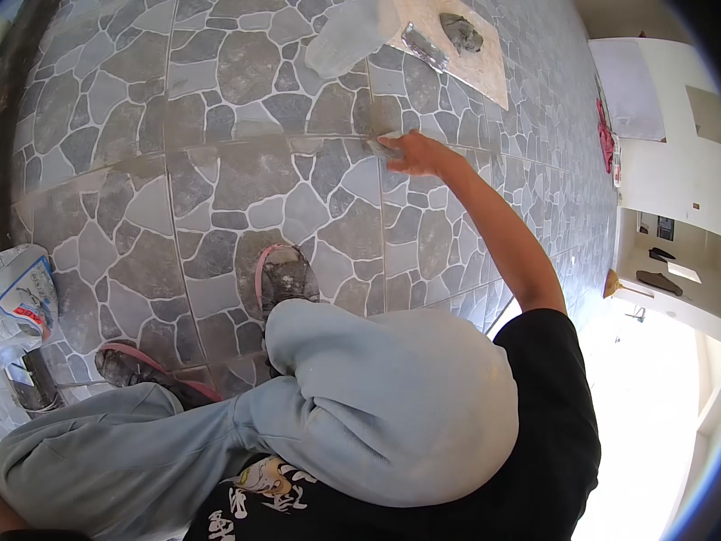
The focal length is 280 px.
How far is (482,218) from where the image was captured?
1.216 ft

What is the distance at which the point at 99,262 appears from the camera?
1.058 feet

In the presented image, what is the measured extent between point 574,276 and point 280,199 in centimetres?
175.3

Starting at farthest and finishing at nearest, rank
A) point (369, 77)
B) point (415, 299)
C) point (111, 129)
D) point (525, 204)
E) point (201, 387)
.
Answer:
point (525, 204)
point (415, 299)
point (369, 77)
point (201, 387)
point (111, 129)

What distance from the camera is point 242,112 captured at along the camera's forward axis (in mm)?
395

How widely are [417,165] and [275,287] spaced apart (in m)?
0.31

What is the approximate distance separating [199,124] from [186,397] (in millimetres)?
471

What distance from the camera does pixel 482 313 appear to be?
852 mm

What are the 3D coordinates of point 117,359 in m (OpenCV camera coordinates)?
(-0.426, 0.161, 0.333)

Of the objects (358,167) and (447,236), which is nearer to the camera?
(358,167)

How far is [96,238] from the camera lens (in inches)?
12.29

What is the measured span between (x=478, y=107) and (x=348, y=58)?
1.623ft

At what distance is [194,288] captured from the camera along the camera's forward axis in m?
0.43

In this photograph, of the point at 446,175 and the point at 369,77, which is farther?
the point at 369,77

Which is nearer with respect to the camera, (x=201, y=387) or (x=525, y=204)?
(x=201, y=387)

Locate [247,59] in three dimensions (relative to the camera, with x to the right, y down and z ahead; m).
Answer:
(-0.192, -0.385, 0.366)

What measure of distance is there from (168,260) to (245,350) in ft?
0.75

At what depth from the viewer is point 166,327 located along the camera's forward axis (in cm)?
41.3

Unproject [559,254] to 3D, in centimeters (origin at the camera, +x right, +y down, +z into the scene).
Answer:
(101.2, -8.1, 114.1)

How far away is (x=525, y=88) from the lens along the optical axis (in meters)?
0.79

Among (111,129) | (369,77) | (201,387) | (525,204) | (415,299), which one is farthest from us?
(525,204)

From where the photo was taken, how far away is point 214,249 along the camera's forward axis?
0.43 m

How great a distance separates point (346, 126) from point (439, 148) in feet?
0.64
